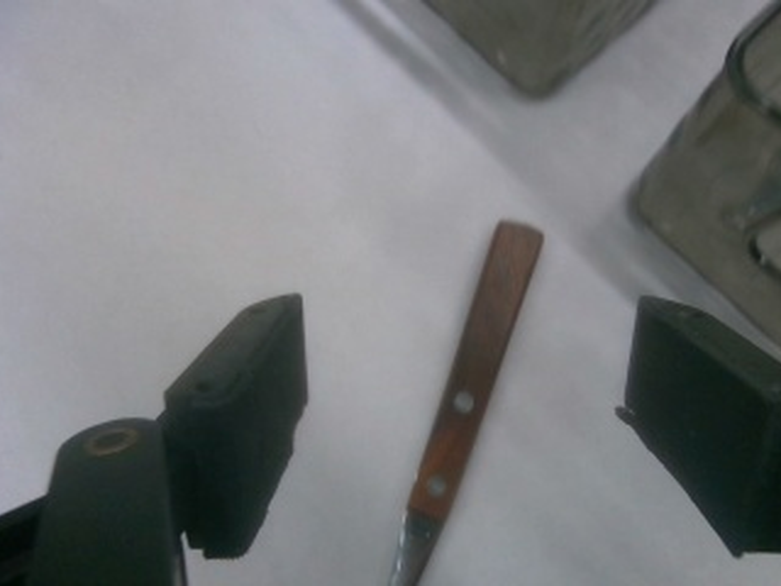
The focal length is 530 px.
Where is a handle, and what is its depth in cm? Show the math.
Position in the image: (479, 340)
Edges: (425, 517), (522, 225)
Span in the image = √((522 - 425)² + (517 - 225)²) = 308 px
True span ≈ 10.0 cm
Distance = focal length · true span / span in the image = 530 · 10.0 / 308 = 17.2 cm
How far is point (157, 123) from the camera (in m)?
0.200
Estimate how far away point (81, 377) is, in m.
0.184
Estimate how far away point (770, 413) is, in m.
0.067
